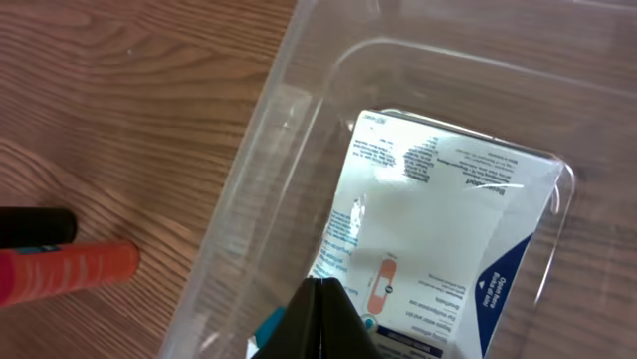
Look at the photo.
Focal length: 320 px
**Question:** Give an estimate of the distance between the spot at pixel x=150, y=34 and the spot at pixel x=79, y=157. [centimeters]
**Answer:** 11.0 cm.

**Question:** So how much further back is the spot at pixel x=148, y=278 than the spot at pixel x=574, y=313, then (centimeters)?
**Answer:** 6.8 cm.

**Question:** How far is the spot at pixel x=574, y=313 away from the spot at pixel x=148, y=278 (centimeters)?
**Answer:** 24.4 cm.

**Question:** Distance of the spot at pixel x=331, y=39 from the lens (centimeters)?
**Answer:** 20.1 cm.

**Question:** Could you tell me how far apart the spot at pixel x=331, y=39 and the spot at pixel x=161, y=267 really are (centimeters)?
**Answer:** 18.5 cm.

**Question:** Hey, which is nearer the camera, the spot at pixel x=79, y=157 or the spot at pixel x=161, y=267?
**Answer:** The spot at pixel x=161, y=267.

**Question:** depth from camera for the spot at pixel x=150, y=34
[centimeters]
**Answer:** 24.3 cm.

